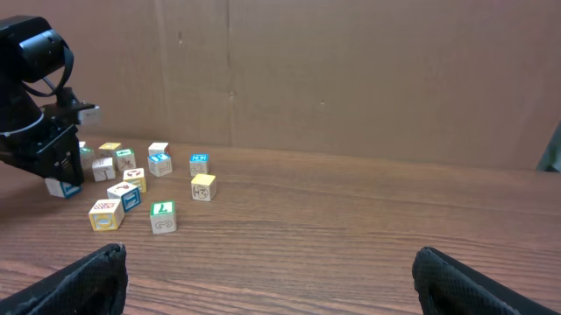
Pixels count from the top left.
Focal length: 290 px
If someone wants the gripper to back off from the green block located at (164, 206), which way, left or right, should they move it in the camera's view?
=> Right.
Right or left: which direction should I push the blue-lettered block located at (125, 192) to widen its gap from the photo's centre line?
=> Left.
